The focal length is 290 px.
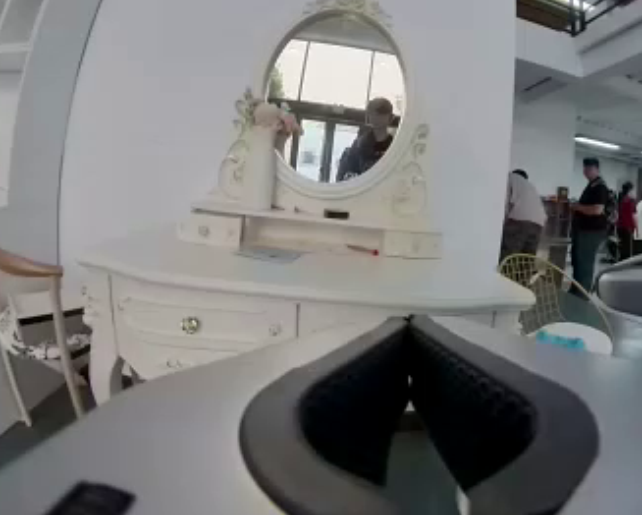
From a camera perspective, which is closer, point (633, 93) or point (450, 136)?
point (450, 136)

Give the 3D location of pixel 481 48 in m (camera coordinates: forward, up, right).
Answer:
(0.753, 0.726, 0.536)

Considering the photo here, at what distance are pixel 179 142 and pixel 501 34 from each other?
121.0cm

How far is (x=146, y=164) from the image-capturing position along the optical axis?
37.44 inches

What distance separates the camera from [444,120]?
0.82m

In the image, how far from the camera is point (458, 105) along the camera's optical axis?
0.81 meters

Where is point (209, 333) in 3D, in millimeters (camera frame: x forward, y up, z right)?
(605, -150, -219)

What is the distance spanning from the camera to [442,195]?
0.88 m

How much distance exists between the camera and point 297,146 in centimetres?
91.1

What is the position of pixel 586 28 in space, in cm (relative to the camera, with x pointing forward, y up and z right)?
(167.3, 237.0, 273.9)

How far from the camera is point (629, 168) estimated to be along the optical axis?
3.46 meters

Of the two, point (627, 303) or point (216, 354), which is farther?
point (216, 354)

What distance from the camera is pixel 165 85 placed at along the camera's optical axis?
0.88 m

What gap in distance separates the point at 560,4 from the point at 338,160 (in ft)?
11.97

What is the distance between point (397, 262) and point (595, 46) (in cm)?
341.4

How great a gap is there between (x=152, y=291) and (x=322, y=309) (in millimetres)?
327

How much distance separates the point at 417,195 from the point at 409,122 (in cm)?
23.6

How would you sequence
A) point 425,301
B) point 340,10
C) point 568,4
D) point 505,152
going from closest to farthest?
point 425,301, point 340,10, point 505,152, point 568,4

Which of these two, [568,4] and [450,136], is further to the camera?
[568,4]

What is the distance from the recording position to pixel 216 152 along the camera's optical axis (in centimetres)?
90.6

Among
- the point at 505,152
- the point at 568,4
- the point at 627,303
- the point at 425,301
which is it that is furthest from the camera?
the point at 568,4

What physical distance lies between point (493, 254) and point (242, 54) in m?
1.10

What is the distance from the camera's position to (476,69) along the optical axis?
2.542 feet
